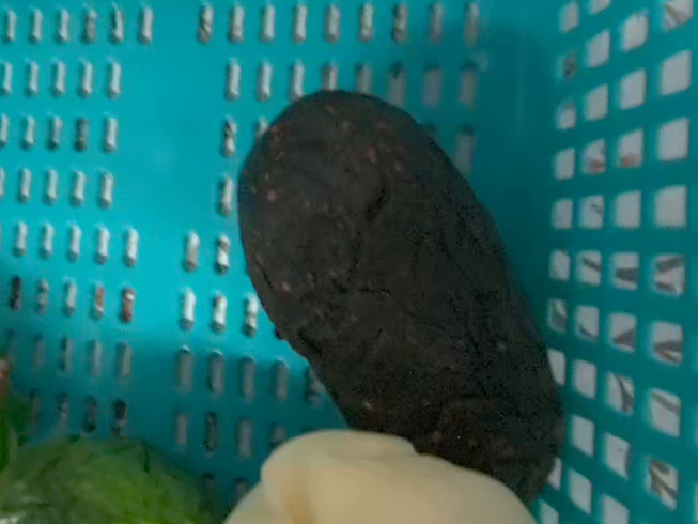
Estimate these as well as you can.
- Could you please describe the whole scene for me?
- The photo looks into a teal plastic basket with rows of slots and square holes in its sides. A dark, wrinkled, avocado-like item lies at an angle in the middle. A smooth, pale yellow object is at the bottom edge, and something green and leafy-looking is in the lower left corner.
- 200 mm: is the dark oval fruit near (398, 283) farther than that from the camera? (yes/no)
- No.
- What's the camera depth reading for the spot at (454, 489)?
- 122 mm.
- For the spot at (105, 388) and the spot at (503, 286), how much farther from the camera is the first?
- 48 mm.
- Which is the more distant of the spot at (104, 306) and the spot at (119, 518)?
- The spot at (104, 306).
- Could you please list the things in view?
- A teal basket, a dark avocado-like item, a pale yellow object and something green and leafy-looking.
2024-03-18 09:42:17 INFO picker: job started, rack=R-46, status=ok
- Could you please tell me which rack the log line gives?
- The rack is R-46.
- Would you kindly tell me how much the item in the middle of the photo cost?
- Sorry, the photo can't show that.
